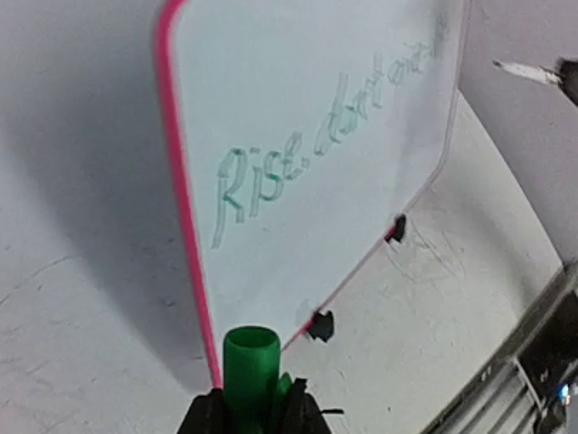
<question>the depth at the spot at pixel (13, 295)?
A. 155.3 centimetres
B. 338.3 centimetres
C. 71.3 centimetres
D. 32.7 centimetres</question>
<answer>D. 32.7 centimetres</answer>
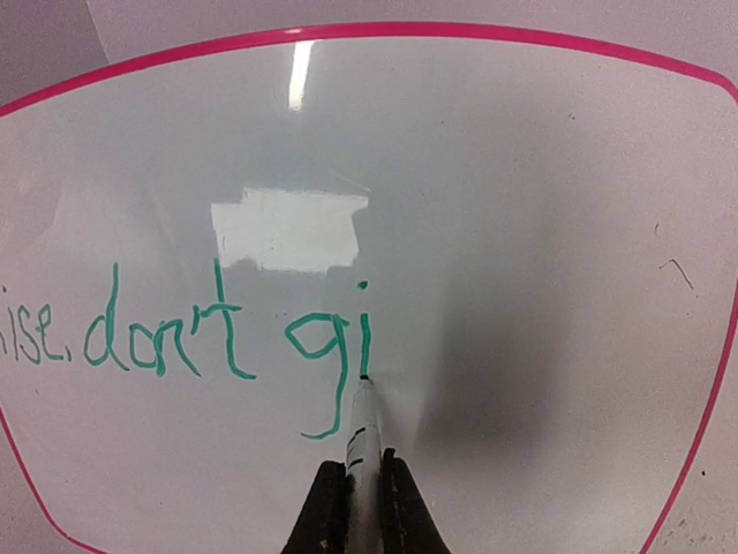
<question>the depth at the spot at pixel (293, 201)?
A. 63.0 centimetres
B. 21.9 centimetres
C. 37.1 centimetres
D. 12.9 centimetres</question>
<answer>D. 12.9 centimetres</answer>
